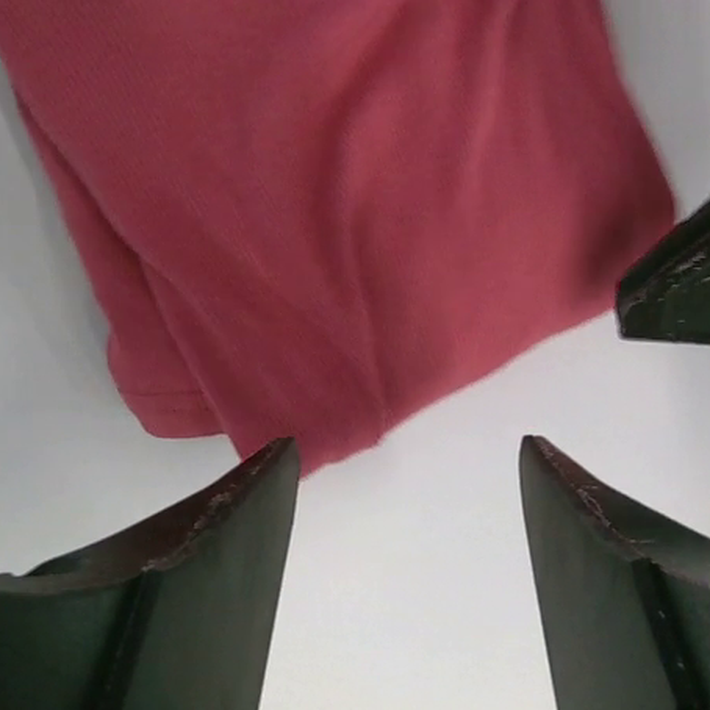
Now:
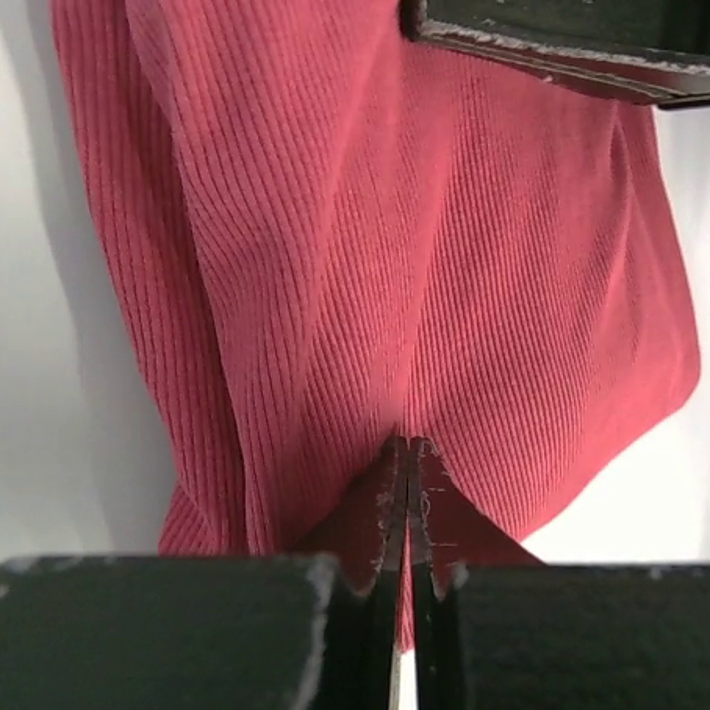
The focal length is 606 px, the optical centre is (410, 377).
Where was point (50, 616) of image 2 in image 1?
on the gripper
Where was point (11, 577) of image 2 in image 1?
on the gripper
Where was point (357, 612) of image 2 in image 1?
on the gripper
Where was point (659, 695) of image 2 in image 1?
on the gripper
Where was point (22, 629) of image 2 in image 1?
on the gripper
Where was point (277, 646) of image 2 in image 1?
on the gripper
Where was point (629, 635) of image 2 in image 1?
on the gripper
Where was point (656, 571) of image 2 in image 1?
on the gripper
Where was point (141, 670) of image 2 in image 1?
on the gripper
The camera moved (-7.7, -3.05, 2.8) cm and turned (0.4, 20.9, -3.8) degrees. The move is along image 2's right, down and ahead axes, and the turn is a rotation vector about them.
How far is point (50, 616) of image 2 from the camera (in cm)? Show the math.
In image 1: it moves with the camera, so can't triangulate
Estimated depth ~ 3.1 cm
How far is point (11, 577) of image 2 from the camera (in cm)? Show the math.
In image 1: it moves with the camera, so can't triangulate
Estimated depth ~ 3.3 cm
